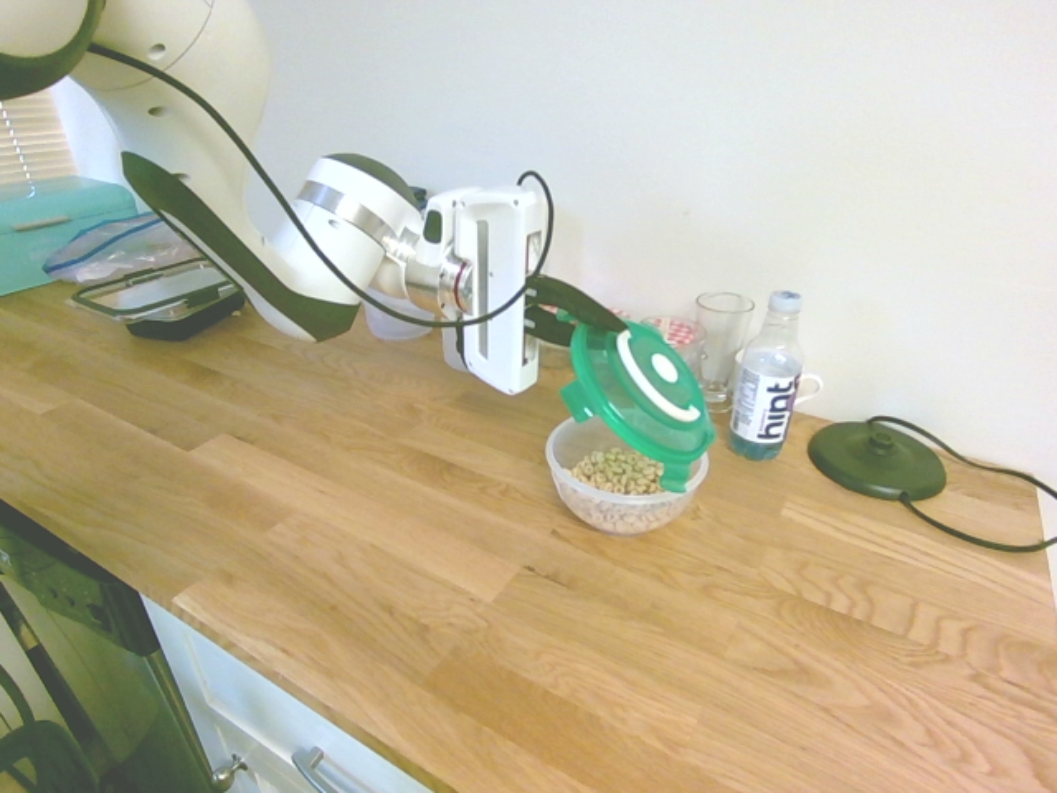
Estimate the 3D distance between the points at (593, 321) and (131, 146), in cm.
35.2
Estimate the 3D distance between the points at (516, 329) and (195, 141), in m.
0.300
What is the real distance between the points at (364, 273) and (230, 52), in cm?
23.5
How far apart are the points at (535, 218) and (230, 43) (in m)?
0.266
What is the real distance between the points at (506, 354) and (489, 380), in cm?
4.4
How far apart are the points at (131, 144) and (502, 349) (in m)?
0.336
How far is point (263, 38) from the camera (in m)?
0.401
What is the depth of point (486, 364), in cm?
64.8
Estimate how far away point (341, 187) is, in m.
0.564
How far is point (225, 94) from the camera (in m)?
0.383
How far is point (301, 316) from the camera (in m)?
0.555
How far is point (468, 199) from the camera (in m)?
0.563
